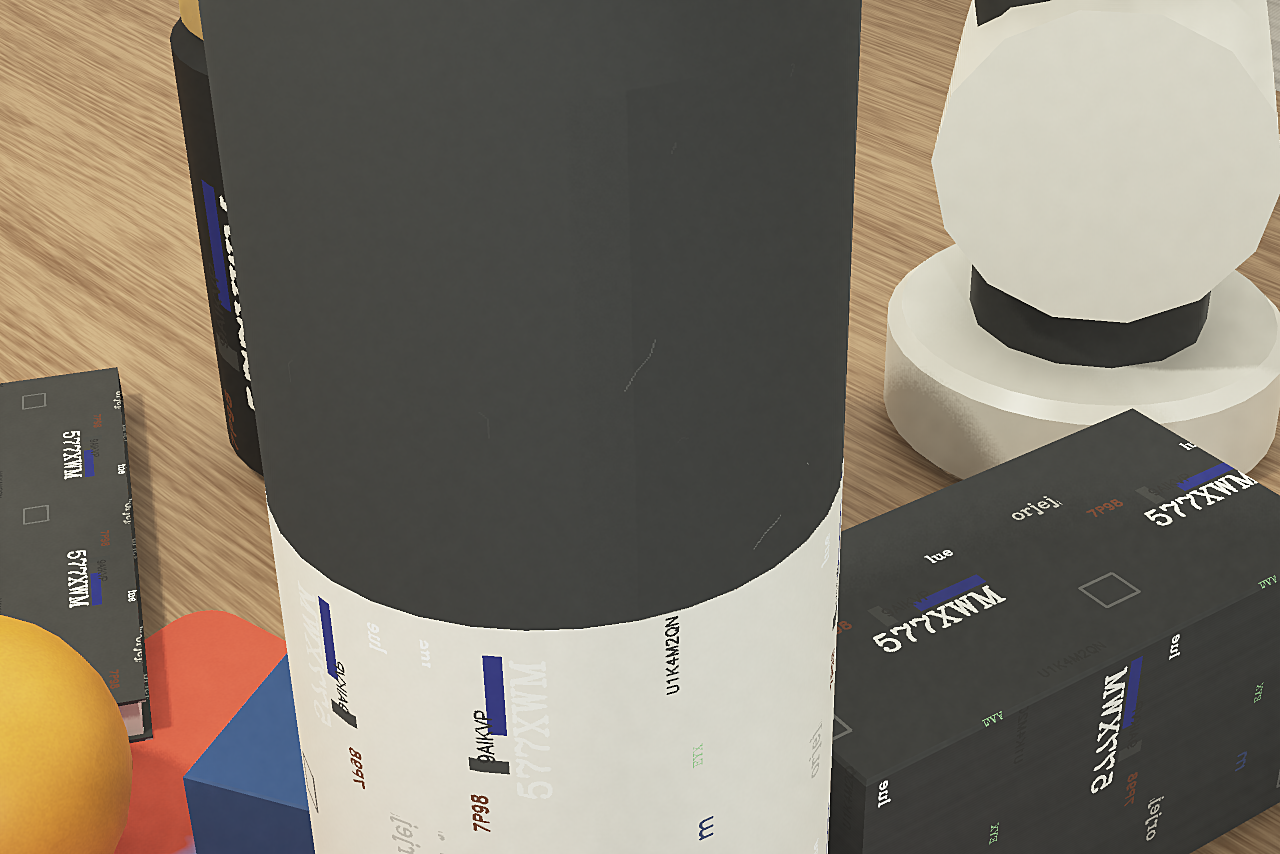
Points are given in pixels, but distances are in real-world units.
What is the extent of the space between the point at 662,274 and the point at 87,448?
36.8cm

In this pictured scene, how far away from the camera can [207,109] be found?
1.738 feet

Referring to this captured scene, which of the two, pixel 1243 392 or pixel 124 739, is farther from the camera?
pixel 1243 392

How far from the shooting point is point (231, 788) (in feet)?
1.368

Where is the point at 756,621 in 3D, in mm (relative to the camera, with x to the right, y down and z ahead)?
(16, 28, 293)

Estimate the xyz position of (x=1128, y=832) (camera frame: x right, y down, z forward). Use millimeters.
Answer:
(103, 86, 439)

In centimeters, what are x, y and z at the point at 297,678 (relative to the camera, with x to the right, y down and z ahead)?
(-5.2, 3.8, 31.7)

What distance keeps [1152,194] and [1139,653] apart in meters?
0.161

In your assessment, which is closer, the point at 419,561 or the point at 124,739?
the point at 419,561

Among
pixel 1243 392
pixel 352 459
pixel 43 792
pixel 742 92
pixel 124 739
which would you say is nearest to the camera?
pixel 742 92

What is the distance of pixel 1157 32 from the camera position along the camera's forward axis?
50.6 cm

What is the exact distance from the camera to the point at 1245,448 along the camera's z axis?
1.894ft

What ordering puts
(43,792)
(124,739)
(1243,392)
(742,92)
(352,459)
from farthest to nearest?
(1243,392), (124,739), (43,792), (352,459), (742,92)

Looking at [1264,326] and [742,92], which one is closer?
[742,92]

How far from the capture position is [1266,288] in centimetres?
68.3

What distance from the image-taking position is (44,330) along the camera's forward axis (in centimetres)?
67.4

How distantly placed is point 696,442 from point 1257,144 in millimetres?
295

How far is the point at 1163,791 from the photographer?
0.440m

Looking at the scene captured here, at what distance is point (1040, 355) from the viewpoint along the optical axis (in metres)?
0.579

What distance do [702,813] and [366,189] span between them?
0.362 ft

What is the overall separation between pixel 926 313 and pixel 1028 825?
0.716 ft

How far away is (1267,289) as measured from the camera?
683mm
